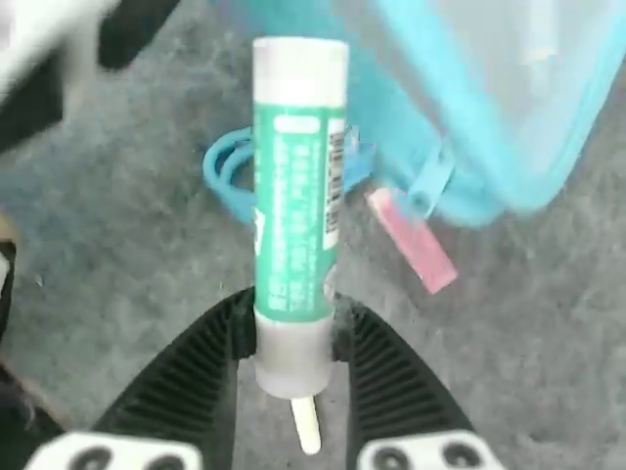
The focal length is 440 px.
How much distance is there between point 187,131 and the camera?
0.212 metres

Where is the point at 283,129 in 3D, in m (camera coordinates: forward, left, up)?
(0.099, 0.009, 0.024)

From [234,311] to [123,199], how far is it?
0.132 metres

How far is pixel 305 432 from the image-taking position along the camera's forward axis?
0.243 meters

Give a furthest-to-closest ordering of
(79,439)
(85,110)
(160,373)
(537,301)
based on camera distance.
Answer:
(537,301), (85,110), (160,373), (79,439)

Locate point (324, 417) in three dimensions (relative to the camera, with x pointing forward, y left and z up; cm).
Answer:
(24.9, -0.1, -10.2)

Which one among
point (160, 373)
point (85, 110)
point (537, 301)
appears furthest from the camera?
point (537, 301)

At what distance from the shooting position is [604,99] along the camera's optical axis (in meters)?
0.214

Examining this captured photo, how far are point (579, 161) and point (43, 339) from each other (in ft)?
0.955

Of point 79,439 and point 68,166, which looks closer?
point 79,439

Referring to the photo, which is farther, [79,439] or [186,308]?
[186,308]

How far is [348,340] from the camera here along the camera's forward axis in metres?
0.114

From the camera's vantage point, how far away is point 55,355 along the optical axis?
23.5cm

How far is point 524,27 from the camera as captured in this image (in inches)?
7.72

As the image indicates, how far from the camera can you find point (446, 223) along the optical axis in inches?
8.91

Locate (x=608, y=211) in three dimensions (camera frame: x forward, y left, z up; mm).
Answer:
(229, -148, 12)

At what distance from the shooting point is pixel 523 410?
0.827 feet

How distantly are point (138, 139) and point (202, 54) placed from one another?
0.166 feet

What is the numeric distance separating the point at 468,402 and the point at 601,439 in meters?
0.086

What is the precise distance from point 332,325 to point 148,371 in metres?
0.048

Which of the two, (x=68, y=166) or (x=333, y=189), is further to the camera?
(x=68, y=166)

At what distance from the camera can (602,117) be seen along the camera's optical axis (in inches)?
8.59

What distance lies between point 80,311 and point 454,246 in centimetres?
19.7
